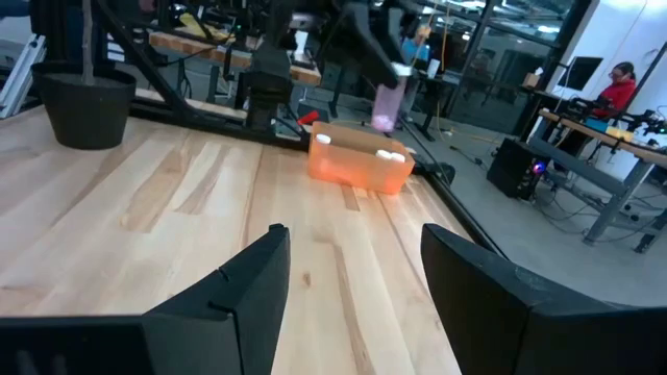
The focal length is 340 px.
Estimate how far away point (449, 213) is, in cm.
60.4
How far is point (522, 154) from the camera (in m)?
3.161
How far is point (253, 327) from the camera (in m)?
0.071
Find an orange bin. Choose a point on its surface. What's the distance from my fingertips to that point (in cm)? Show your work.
Where the fingertips would meet: at (365, 242), depth ≈ 10.9 cm
Orange bin: at (359, 165), depth ≈ 57.5 cm
Forward = object depth − fingertip depth = 57.5 − 10.9 = 46.6 cm
Right of the fingertips ≈ 3.4 cm
Down from the fingertips ≈ -5.1 cm
Distance = √(forward² + right² + down²) = √(46.6² + 3.4² + (-5.1)²) = 47.0 cm
